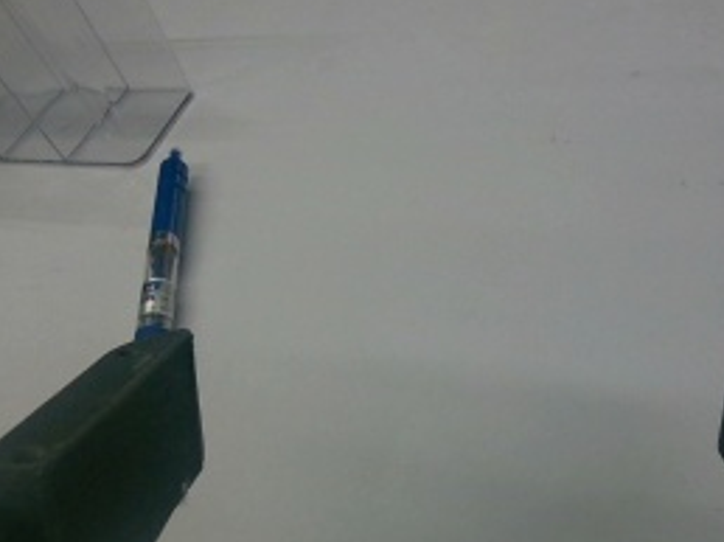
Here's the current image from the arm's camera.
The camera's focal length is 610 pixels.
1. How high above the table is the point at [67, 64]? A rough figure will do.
52 mm
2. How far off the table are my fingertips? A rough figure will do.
62 mm
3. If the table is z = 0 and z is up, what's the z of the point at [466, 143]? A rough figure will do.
0 mm
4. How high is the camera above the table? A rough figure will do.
156 mm
